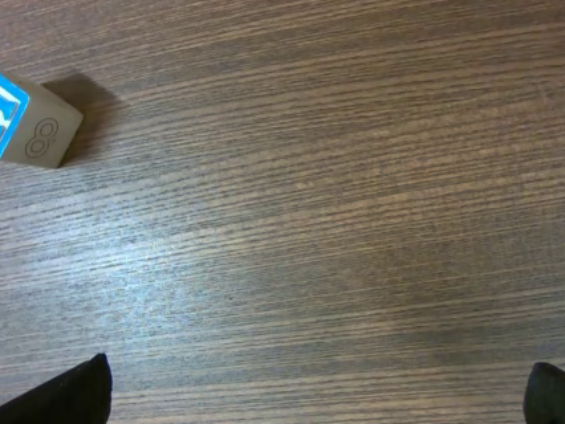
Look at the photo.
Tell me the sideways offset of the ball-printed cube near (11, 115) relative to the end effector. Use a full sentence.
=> The side-to-side move that centers the gripper on the ball-printed cube near (11, 115) is 12.5 cm left.
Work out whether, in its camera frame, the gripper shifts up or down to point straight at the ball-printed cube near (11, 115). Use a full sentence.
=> In the wrist camera image, pointing straight at the ball-printed cube near (11, 115) requires the gripper to move up.
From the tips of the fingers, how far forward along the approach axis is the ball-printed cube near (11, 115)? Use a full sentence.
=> In the pointing direction, the distance still to close between the jaws and the ball-printed cube near (11, 115) is 10.3 cm.
